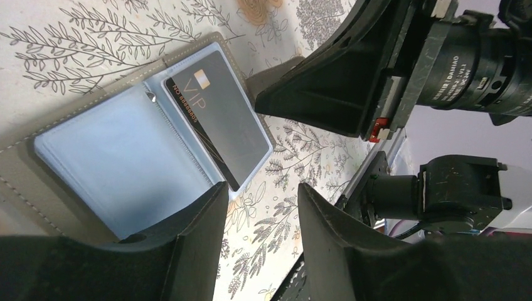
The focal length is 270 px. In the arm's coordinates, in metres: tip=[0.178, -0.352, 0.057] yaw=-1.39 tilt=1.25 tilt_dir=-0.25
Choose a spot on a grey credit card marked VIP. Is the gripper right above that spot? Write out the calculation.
Grey credit card marked VIP: pixel (213, 105)
Going straight down, the gripper lands at: (204, 189)
Offset right in the picture ≈ -0.006 m, ignoring height (the point only appears right of the landing spot because of the viewpoint)
Offset up in the picture ≈ 0.055 m
Picture right, in the arm's axes = (cos(yaw), sin(yaw)) = (cos(-1.39), sin(-1.39)) = (0.180, -0.984)
Picture up, in the arm's axes = (-sin(yaw), cos(yaw)) = (0.984, 0.180)
Move = offset right × picture right + offset up × picture up = -0.006 × (0.180, -0.984) + 0.055 × (0.984, 0.180) = (0.053, 0.016) m
New position = tip + move = (0.178, -0.352) + (0.053, 0.016) = (0.231, -0.336) m
Distance to move = √(0.053² + 0.016²) = 0.055 m
Lined up (within 0.02 m)? 0.055 ≥ 0.02, so no
